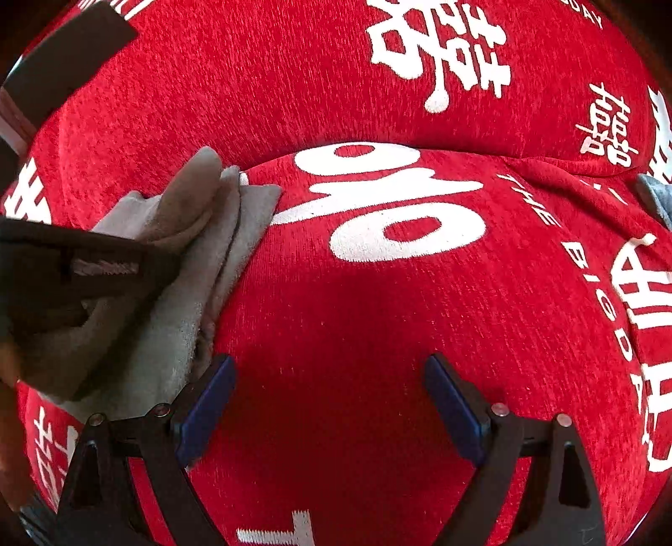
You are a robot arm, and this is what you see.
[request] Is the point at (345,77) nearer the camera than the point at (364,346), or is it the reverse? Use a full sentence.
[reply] Measured from the camera, the closer of the point at (345,77) and the point at (364,346) is the point at (364,346).
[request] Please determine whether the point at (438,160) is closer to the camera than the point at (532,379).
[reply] No
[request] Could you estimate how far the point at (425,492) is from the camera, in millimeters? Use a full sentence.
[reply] The point at (425,492) has a depth from the camera of 80 mm.
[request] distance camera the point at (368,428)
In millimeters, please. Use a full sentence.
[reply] Measured from the camera, the point at (368,428) is 103 mm away.
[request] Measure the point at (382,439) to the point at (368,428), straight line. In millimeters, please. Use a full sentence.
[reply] A string stretched from the point at (382,439) to the point at (368,428) would measure 8 mm.
